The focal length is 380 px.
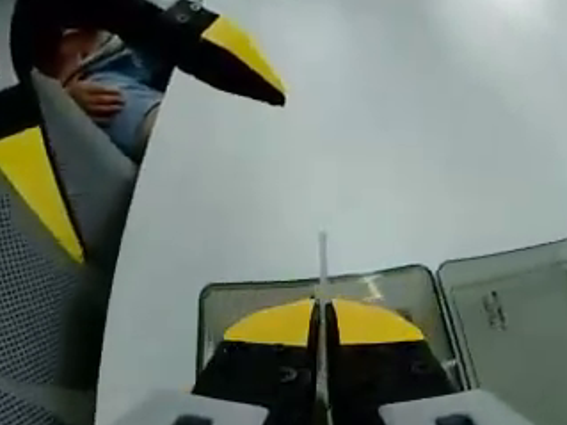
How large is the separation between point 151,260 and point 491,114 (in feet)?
1.062

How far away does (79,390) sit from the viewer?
0.207 metres

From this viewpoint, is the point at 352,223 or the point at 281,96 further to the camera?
the point at 352,223

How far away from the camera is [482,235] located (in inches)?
9.38

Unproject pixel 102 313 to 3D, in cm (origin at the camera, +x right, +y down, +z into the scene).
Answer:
(-13.3, 8.1, 24.9)

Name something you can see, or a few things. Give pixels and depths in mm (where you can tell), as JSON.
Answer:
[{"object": "lid", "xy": [539, 351], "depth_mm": 165}, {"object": "box", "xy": [231, 303], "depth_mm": 188}, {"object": "divider", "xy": [320, 267]}]

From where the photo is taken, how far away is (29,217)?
0.697 ft

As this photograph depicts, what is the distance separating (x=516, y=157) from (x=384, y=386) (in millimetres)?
282

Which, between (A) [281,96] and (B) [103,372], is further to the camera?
(B) [103,372]

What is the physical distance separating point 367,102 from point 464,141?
0.101 metres

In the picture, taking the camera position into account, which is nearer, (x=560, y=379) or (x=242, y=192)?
(x=560, y=379)

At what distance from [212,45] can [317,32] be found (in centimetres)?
33.0

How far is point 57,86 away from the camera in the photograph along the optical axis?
0.245m

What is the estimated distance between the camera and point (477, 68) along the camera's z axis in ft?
1.187

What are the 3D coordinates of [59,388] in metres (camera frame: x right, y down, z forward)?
(-0.147, 0.125, 0.197)

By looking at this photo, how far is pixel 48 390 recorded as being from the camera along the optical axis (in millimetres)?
190

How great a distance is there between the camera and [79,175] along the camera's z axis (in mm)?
258

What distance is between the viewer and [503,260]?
19.2 centimetres
